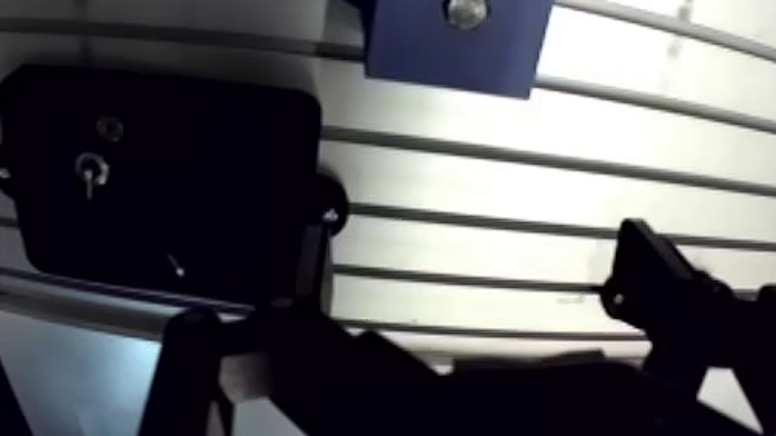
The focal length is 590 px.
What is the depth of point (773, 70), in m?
0.321
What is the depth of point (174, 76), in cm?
32.2
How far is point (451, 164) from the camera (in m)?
0.353
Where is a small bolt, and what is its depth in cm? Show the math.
Position in the image: (467, 3)
Endpoints: (445, 8), (487, 8)
Size in the image = 487 - 445 = 42 px
Physical size ~ 1.7 cm
Distance = focal length * physical size / size in the image = 590 * 1.7 / 42 = 23.9 cm
